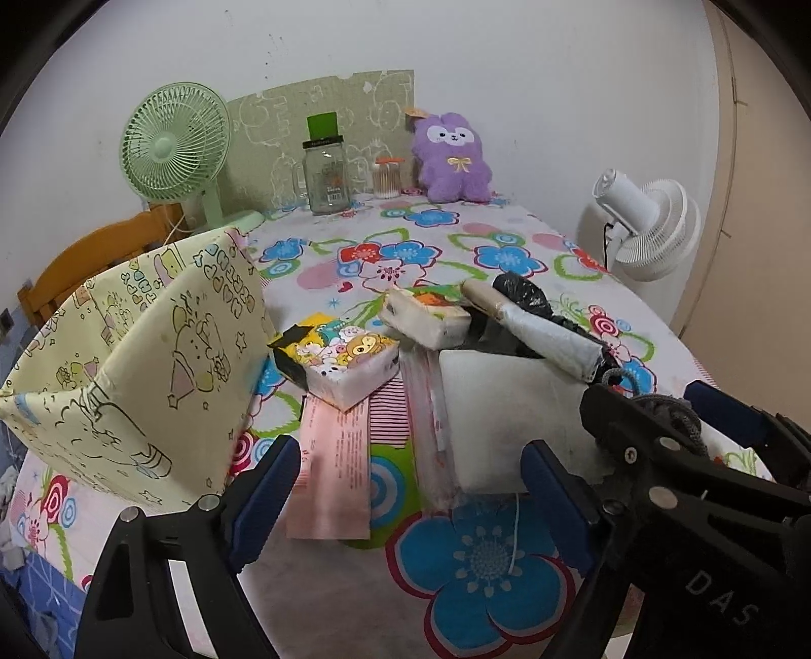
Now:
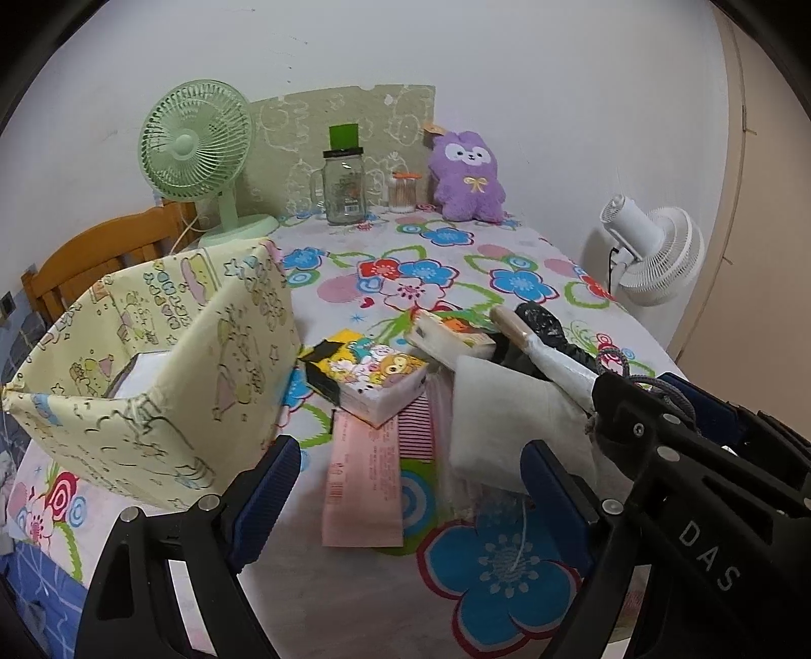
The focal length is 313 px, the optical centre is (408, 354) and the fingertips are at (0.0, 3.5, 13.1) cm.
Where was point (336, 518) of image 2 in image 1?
[302, 508]
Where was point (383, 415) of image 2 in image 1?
[351, 398]
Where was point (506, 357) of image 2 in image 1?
[485, 332]
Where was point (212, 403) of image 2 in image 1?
[167, 390]
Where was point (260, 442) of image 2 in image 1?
[228, 431]
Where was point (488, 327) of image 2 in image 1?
[463, 300]
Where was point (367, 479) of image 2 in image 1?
[333, 466]
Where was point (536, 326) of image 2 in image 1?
[516, 297]
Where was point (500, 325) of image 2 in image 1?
[470, 296]
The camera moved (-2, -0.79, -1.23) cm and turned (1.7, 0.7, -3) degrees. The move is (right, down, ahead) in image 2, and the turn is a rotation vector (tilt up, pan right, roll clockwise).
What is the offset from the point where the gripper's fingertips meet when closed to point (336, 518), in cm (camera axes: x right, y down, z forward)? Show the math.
In image 1: (302, 508)
Lens distortion: too large to triangulate
Estimated depth ≈ 13.6 cm
Right of the camera ≈ -3.6 cm
Down from the camera ≈ 8.1 cm
Offset = (right, down, depth) - fingertips = (-3.6, 8.1, 13.6) - (0.0, 3.5, 13.1) = (-3.6, 4.6, 0.5) cm
Would closing now pinch that exact spot? no
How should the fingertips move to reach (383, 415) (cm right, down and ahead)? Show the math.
In image 1: (351, 398)
Lens distortion: small
Without the rotation = (351, 398) rotated by (-1.7, -0.7, 3) degrees = (344, 404)
Parallax in x = 344 - 383 = -39 px
Pixels from centre = 344 - 408 = -64 px
Depth = (focal length × move right - pixels from centre × move ahead) / parallax = (313 × (-2) - (-64) × (-1.23)) / (-39) = (-626 - 78.72) / (-39) = -704.72 / (-39) = 18.1 cm
Right of the camera = (x - centre x) × depth / focal length = (383 - 408) × 18.1 / 313 = -1.4 cm
Down from the camera = (y - centre y) × depth / focal length = (415 - 354) × 18.1 / 313 = 3.5 cm
Offset = (right, down, depth) - fingertips = (-1.4, 3.5, 18.1) - (0.0, 3.5, 13.1) = (-1.4, 0.0, 5.0) cm
Would closing now pinch that exact spot? no
